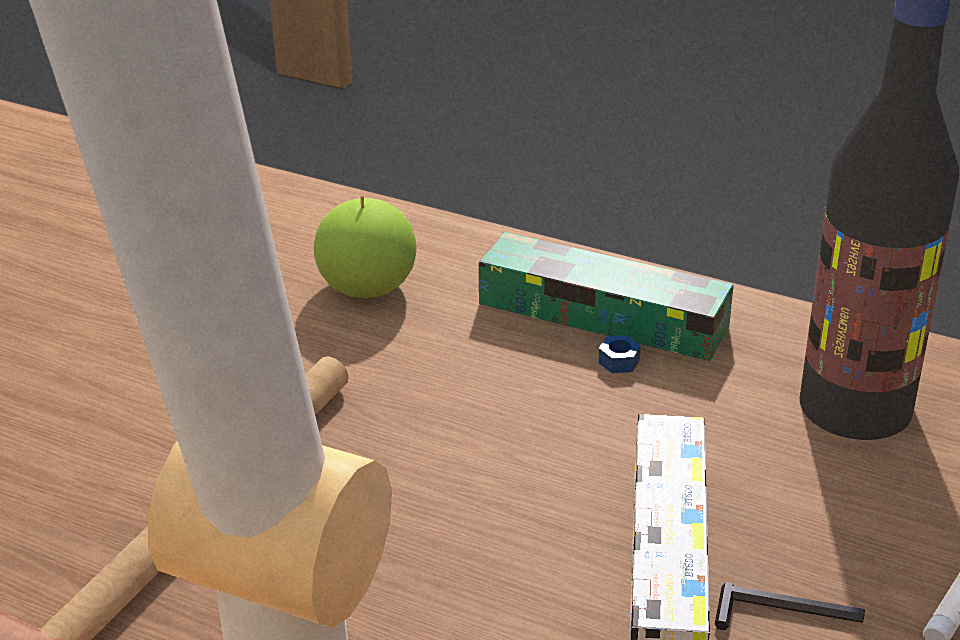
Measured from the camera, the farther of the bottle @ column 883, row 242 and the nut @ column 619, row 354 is the nut.
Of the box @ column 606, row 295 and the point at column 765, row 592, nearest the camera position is the point at column 765, row 592.
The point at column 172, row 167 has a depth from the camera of 20.5in.
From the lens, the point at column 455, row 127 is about 132.1in away.
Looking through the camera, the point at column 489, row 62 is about 142.3in away.
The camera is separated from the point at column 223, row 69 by 20.4in.
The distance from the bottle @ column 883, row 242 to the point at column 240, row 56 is 113.7in.
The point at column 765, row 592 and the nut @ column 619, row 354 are 9.3in apart.
